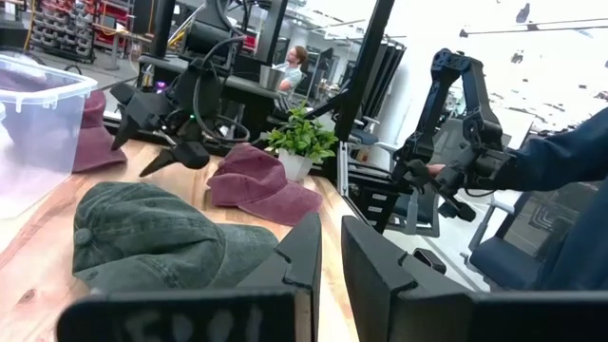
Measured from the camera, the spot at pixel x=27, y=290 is 28 cm away.
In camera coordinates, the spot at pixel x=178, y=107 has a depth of 47 cm.
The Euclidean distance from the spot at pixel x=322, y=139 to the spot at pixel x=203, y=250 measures 47 cm.
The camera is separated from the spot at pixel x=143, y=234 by 32 cm.
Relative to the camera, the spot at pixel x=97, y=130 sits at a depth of 52 cm.
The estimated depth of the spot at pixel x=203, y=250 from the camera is 33 cm.
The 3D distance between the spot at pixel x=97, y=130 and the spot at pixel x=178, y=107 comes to 17 cm.
